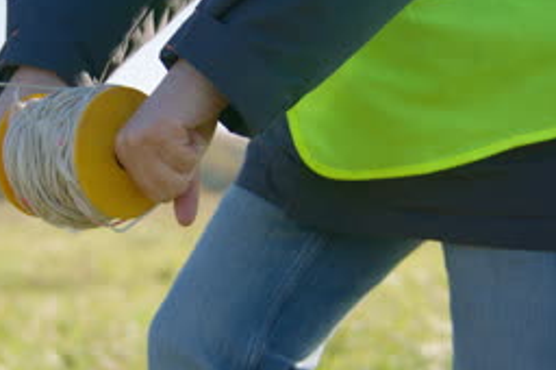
Does the spool of wire at pixel (x=70, y=157) measure wider than 8 cm across? Reply YES or NO. YES
Does the yellow spool at pixel (x=94, y=157) measure wider than 5.8 cm across? Reply YES or NO. YES
distance from the spool of wire at pixel (x=70, y=157) to the yellow spool at pixel (x=94, y=157) (cm)? Round it. 2 cm
